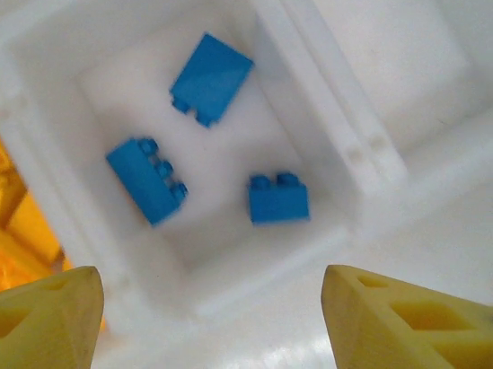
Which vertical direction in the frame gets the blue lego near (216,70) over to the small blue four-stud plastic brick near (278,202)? Down.
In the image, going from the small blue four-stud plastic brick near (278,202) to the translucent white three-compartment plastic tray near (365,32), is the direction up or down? Up.
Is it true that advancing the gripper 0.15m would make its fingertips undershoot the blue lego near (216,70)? No.
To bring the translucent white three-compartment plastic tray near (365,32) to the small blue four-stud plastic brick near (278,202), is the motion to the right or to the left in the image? Left.
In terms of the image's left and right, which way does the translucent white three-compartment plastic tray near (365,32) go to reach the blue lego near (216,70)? Left.
